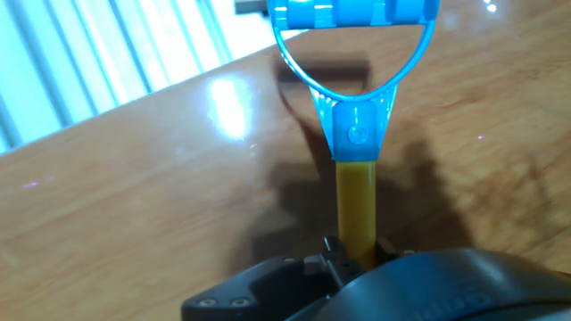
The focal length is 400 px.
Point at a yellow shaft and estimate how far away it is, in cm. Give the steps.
Position in the image: (355, 172)
Edge pixels: (338, 215), (375, 215)
Apparent span = 375 − 338 = 37 px
Real span ≈ 1.4 cm
Distance from the camera = focal length × real span / apparent span = 400 × 1.4 / 37 = 15.1 cm
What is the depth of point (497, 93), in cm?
36.1
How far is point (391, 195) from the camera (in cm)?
35.7
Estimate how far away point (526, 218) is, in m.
0.370
